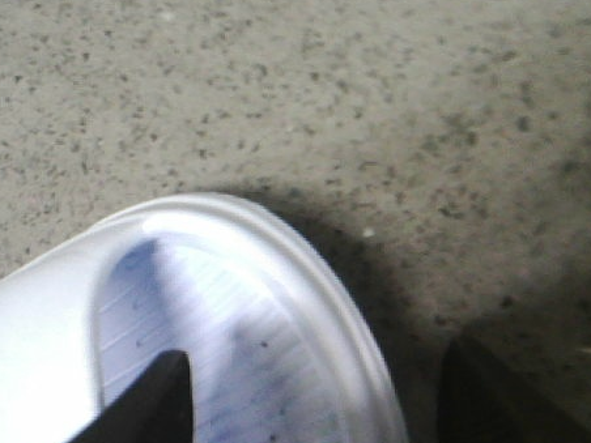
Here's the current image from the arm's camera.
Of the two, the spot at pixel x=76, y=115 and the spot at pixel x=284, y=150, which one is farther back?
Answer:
The spot at pixel x=76, y=115 sits farther back.
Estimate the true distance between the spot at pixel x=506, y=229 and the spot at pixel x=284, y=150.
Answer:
Looks like 5.7 centimetres.
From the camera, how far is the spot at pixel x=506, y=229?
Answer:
Its depth is about 12.6 centimetres.
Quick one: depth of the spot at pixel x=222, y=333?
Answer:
13.6 centimetres or so.
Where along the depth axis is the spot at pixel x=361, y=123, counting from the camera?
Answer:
Looks like 14.7 centimetres.
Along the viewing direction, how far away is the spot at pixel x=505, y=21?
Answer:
Its depth is about 13.3 centimetres.
